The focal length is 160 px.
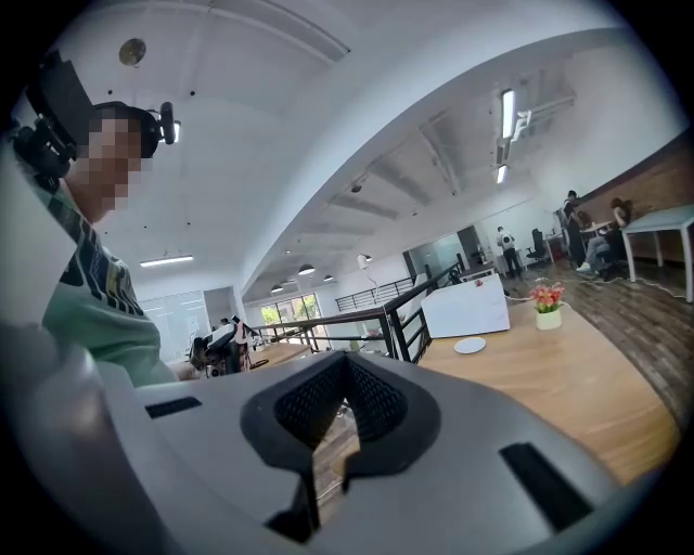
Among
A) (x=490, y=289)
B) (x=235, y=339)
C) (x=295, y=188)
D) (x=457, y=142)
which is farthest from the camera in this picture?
(x=457, y=142)

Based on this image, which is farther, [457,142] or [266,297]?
[266,297]

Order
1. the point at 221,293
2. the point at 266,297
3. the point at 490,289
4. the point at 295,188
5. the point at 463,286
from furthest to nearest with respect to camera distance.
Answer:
the point at 266,297, the point at 221,293, the point at 295,188, the point at 463,286, the point at 490,289

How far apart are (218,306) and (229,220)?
2.473 m

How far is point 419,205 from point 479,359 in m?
6.655

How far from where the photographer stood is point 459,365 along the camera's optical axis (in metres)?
0.559

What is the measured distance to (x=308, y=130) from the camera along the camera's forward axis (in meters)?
1.459

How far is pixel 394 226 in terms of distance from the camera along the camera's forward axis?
7.073 meters

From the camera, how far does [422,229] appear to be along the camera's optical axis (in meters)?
6.338

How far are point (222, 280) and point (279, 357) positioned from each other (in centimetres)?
399.7

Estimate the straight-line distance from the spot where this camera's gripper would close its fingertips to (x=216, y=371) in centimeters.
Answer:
36.9

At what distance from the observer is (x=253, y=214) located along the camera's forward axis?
302.3 centimetres

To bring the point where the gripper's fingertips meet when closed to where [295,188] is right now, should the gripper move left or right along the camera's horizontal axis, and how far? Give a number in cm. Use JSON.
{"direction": "left", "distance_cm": 59.7}

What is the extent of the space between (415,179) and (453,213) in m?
2.508

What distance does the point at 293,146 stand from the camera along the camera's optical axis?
5.581ft

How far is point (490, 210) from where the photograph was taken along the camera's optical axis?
14.524ft

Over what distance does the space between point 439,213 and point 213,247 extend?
797.6 cm

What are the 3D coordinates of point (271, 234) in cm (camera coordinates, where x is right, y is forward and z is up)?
(-114.0, 228.1, 60.5)

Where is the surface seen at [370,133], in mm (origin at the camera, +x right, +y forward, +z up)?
(158, 947, 1005)

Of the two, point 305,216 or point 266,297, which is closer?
point 305,216

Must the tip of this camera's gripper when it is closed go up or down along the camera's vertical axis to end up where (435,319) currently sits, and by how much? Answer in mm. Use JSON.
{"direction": "down", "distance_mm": 206}

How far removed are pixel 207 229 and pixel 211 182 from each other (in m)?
1.692

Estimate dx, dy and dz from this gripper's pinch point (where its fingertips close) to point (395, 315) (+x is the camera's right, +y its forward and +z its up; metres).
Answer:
(0.391, 1.177, -0.280)

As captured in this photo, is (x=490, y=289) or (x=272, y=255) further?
(x=272, y=255)

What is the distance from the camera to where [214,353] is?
283mm

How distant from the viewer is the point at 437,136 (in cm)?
237.5

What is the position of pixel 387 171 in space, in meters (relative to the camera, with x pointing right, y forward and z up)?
(0.957, 3.518, 2.498)
